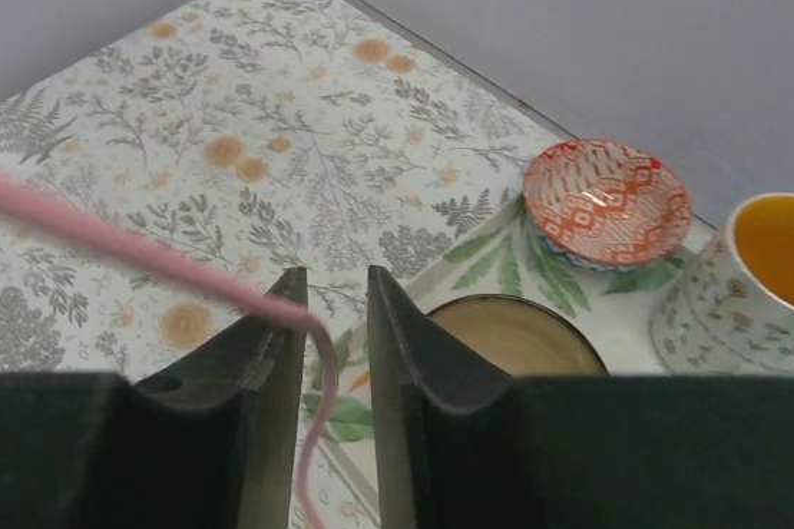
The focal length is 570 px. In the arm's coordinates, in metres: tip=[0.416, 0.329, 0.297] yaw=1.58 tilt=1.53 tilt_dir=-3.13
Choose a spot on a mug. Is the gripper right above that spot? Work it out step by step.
Mug: pixel (728, 320)
Where the gripper would land: (373, 494)
Offset right in the picture ≈ 0.210 m
Offset up in the picture ≈ 0.070 m
Picture right, in the arm's axes = (cos(yaw), sin(yaw)) = (cos(1.58), sin(1.58)) = (-0.009, 1.000)
Picture up, in the arm's axes = (-sin(yaw), cos(yaw)) = (-1.000, -0.009)
Move = offset right × picture right + offset up × picture up = 0.210 × (-0.009, 1.000) + 0.070 × (-1.000, -0.009) = (-0.072, 0.209) m
Goal = tip + move = (0.416, 0.329) + (-0.072, 0.209) = (0.344, 0.538) m
Length of the move = √((-0.072)² + 0.209²) = 0.221 m
Lined up (within 0.02 m)? 0.221 ≥ 0.02, so no
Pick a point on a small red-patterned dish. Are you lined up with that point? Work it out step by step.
Small red-patterned dish: pixel (606, 205)
Where the gripper would land: (373, 494)
Offset right in the picture ≈ 0.198 m
Offset up in the picture ≈ 0.208 m
Picture right, in the arm's axes = (cos(yaw), sin(yaw)) = (cos(1.58), sin(1.58)) = (-0.009, 1.000)
Picture up, in the arm's axes = (-sin(yaw), cos(yaw)) = (-1.000, -0.009)
Move = offset right × picture right + offset up × picture up = 0.198 × (-0.009, 1.000) + 0.208 × (-1.000, -0.009) = (-0.210, 0.196) m
Goal = tip + move = (0.416, 0.329) + (-0.210, 0.196) = (0.206, 0.525) m
Length of the move = √((-0.210)² + 0.196²) = 0.287 m
Lined up (within 0.02 m)? 0.287 ≥ 0.02, so no
